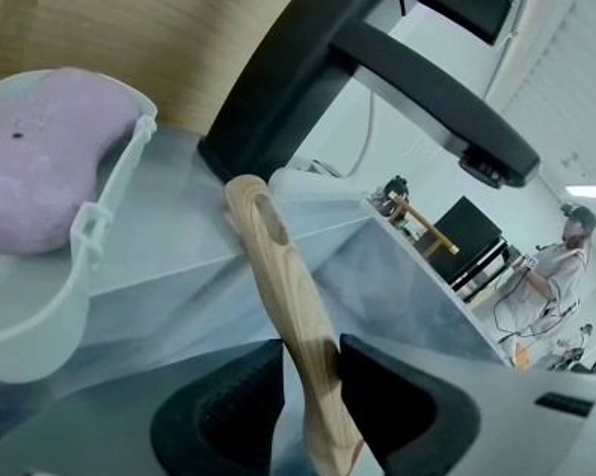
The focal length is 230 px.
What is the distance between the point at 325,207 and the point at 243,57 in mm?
150

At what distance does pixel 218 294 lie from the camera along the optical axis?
0.13 m

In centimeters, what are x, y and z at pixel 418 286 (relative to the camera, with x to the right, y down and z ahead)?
(16.6, 6.9, 28.9)

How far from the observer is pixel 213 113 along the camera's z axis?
0.579ft

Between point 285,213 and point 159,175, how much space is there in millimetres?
82

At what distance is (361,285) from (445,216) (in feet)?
4.59

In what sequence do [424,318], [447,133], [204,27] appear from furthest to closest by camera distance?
[424,318]
[204,27]
[447,133]

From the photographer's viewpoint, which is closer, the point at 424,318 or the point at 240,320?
the point at 240,320

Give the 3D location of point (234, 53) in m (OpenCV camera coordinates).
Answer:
(-0.051, -0.146, 0.146)

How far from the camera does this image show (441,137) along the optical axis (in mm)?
90

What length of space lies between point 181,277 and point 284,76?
10.9 centimetres

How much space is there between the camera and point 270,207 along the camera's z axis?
0.11m

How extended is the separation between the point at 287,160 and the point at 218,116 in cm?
5.3

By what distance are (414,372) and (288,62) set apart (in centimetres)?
14.7

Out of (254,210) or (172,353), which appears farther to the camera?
(172,353)

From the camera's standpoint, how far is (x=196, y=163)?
0.428 ft

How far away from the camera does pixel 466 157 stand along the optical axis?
8.3cm

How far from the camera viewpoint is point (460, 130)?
72 millimetres

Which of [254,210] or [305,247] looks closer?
[254,210]

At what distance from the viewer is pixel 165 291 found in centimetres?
8.1

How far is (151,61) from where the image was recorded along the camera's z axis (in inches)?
4.37

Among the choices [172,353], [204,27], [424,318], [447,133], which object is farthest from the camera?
[424,318]

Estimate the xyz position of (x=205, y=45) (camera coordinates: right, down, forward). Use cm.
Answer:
(-6.7, -13.8, 12.7)
